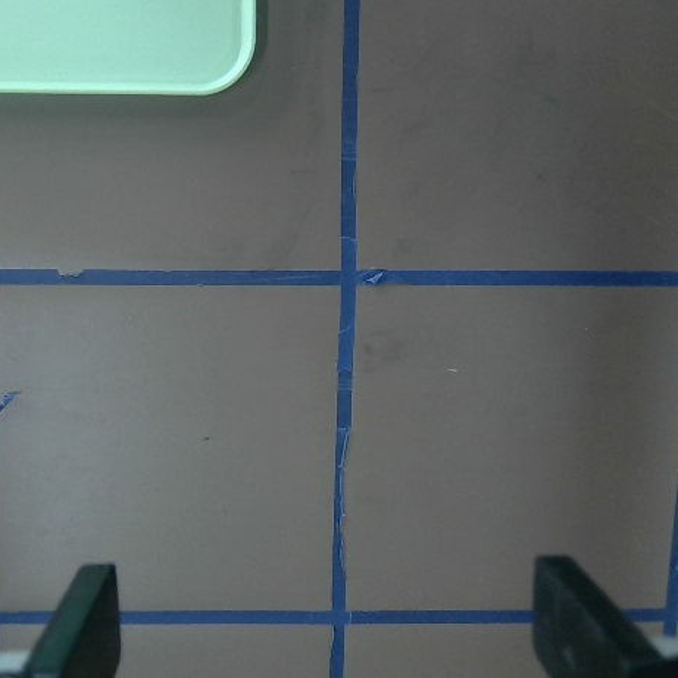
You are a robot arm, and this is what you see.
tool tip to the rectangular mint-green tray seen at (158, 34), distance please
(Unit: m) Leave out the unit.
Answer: 0.362
